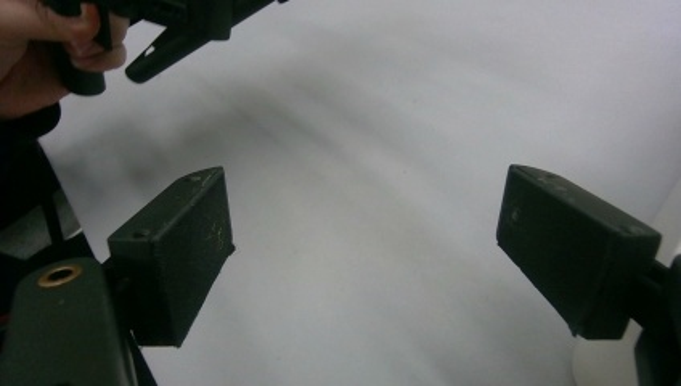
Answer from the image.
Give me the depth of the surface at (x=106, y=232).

I'd say 10 in.

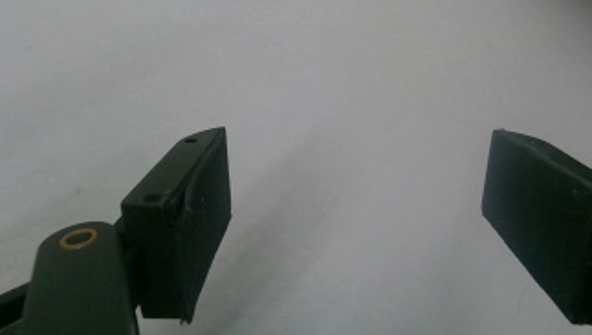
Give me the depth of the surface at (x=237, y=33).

I'd say 7 in.

